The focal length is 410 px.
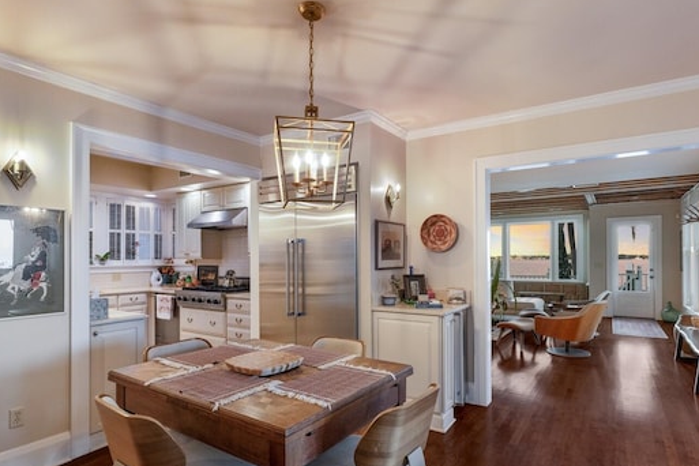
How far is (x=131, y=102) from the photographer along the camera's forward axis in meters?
3.27

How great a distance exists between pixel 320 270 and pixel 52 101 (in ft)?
7.66

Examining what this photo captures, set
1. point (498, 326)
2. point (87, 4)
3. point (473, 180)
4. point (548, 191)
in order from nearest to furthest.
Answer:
point (87, 4), point (473, 180), point (498, 326), point (548, 191)

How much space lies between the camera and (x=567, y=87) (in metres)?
3.05

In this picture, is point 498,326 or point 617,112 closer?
point 617,112

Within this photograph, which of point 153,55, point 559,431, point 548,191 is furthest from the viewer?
point 548,191

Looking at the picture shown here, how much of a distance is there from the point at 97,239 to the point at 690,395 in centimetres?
701

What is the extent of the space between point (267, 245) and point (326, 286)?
797 mm

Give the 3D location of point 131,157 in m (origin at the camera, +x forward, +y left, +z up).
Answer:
(3.33, 1.74, 0.60)

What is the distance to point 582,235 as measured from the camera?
9607 millimetres

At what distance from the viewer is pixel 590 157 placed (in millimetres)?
3275

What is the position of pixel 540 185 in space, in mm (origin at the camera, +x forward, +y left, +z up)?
(6518, -3072, 744)

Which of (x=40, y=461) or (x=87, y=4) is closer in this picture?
(x=87, y=4)

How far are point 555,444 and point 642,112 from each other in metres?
2.57

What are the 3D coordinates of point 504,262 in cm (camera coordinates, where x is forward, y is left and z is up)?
(1030, -399, -77)

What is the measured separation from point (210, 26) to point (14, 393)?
8.29ft

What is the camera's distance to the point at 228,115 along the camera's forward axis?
12.0 feet

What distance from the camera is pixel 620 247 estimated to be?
29.5 ft

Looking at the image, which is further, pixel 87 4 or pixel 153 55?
pixel 153 55

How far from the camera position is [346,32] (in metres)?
2.32

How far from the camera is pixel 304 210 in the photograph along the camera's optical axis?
12.8 ft

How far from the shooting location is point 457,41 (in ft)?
7.90

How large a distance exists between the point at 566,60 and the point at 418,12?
115 centimetres
